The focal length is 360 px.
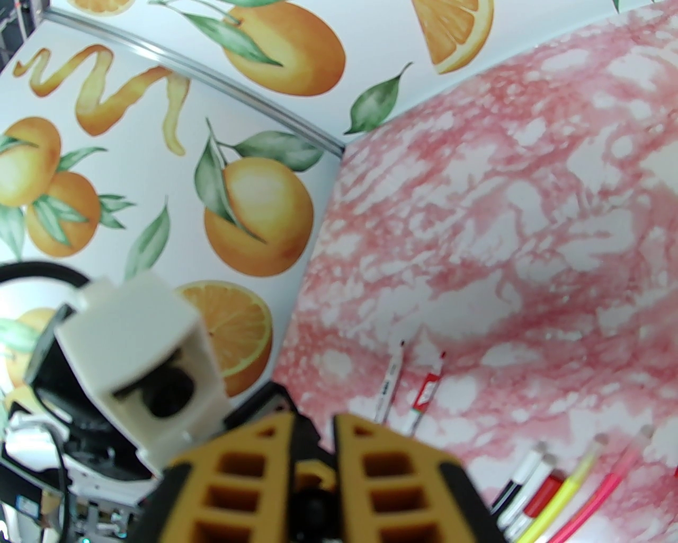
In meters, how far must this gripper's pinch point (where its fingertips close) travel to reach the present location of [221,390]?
0.042

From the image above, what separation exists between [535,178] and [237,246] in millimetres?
612

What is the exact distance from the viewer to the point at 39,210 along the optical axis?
550 mm

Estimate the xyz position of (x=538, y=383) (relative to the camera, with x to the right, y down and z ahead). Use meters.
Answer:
(0.194, 0.112, 0.249)

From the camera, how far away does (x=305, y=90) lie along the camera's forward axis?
725mm

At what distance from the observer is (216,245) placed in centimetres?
74.8

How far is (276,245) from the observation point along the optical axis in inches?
32.05

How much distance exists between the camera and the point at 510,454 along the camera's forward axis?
0.237 metres

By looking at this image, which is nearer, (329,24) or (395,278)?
(395,278)

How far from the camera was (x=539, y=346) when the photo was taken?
0.264 metres

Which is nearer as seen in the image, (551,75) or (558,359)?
(558,359)

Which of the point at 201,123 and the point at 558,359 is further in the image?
the point at 201,123

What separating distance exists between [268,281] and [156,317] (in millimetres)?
717

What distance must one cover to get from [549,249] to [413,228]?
0.227m

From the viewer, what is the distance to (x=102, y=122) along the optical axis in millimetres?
625

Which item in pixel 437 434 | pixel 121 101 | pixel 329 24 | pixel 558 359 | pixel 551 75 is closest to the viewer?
pixel 558 359

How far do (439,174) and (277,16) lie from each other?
0.412 m

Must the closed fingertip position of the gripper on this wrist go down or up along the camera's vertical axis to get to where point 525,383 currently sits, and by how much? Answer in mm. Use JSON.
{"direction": "down", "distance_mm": 66}

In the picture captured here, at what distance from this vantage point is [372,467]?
0.223 ft

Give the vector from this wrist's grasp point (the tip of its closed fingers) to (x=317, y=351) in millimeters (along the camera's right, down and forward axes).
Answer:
(-4, 111, 492)

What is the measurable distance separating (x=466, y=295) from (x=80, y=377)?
37.4 centimetres

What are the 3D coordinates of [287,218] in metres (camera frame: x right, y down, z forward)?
(-0.073, -0.089, 0.833)

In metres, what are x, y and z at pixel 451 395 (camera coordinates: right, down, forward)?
(0.138, 0.145, 0.328)

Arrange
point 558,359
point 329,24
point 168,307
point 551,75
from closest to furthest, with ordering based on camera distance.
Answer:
1. point 168,307
2. point 558,359
3. point 551,75
4. point 329,24

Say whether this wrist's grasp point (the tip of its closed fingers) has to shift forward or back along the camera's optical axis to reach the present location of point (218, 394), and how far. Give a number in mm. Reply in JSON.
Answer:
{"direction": "forward", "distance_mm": 21}

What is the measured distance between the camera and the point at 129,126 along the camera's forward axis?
657 mm

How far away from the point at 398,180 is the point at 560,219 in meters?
0.325
